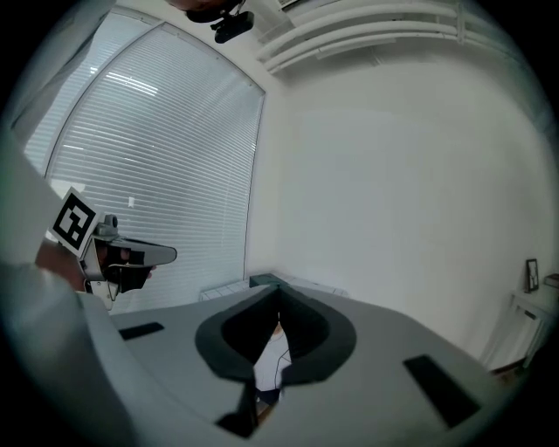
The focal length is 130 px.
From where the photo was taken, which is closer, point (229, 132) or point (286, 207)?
point (229, 132)

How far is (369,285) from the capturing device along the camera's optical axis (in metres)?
0.64

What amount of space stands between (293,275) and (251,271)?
1.018 ft

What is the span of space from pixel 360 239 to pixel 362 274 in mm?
208

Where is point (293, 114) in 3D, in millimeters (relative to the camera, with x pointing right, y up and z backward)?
(130, 1064, -1092)

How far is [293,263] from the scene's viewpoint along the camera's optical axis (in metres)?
0.96

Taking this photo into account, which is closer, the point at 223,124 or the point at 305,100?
the point at 223,124

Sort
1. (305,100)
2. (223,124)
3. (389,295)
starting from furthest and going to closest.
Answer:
(305,100)
(223,124)
(389,295)

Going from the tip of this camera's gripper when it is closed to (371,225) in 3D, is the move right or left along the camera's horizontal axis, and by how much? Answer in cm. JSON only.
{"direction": "right", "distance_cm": 53.7}

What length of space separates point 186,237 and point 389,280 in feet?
3.62

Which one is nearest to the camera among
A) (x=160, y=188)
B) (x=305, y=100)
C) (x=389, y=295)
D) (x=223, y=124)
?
(x=160, y=188)

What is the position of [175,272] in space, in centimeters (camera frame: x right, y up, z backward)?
(-50.5, -24.7, -52.1)

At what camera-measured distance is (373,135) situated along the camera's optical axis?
677 mm

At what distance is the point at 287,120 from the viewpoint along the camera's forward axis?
3.682ft

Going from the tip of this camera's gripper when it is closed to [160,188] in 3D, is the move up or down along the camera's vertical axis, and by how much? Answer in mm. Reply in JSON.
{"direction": "up", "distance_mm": 208}

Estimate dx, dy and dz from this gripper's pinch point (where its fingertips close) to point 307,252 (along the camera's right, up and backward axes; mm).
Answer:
(197, -162, -795)

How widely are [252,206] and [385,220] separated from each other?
0.83 m

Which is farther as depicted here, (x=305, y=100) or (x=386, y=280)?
(x=305, y=100)

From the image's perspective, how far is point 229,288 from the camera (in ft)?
2.23

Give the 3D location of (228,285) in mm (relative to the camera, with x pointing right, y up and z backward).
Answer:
(-306, -380, -711)

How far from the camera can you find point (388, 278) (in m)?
0.58

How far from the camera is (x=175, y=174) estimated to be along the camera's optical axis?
0.52 metres

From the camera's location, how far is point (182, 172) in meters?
0.55

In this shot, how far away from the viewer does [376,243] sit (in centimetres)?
64.8

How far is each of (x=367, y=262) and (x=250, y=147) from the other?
1.06 meters

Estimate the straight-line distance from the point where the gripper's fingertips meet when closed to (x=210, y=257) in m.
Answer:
0.69

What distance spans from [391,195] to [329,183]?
15.59 inches
